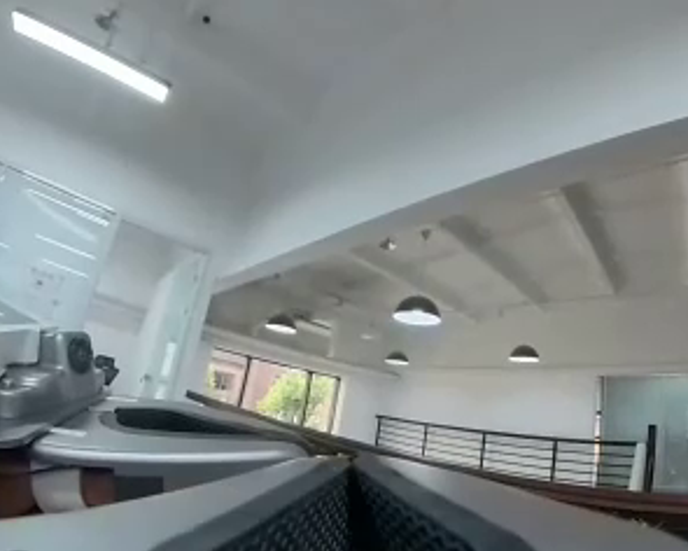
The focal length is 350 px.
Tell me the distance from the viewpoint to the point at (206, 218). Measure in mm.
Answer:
3443 mm.
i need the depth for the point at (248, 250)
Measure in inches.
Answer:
123.9 in.
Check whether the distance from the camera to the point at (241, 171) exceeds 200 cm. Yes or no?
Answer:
Yes.
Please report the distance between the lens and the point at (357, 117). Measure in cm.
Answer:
248.1 cm.
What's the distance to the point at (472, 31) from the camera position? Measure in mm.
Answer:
1840 mm.
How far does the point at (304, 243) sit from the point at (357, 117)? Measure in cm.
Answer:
102.3 cm.
